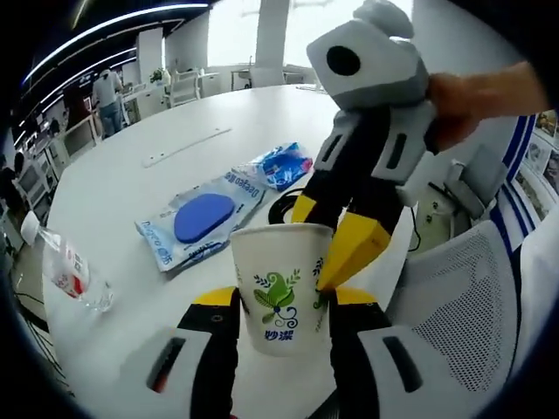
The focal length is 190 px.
what's the gap in depth from the point at (334, 263) to the point at (208, 228)
1: 4.4 inches
2: 6.4 inches
3: 3.0 inches
4: 2.1 inches
2
Please determine whether the point at (301, 361) is closer to the camera than the point at (280, 76).
1: Yes
2: No
1
What's the range from the camera to the point at (421, 296)?
1: 11.8 inches
2: 18.8 inches
3: 7.4 inches
3
Tell me the distance from the viewpoint to the point at (401, 317).
1: 14.0 inches
2: 7.2 inches
2
Find the distance between the point at (202, 161) and the camera.
1: 29.9 inches
2: 15.4 inches
3: 8.0 inches
4: 58.1 inches
2
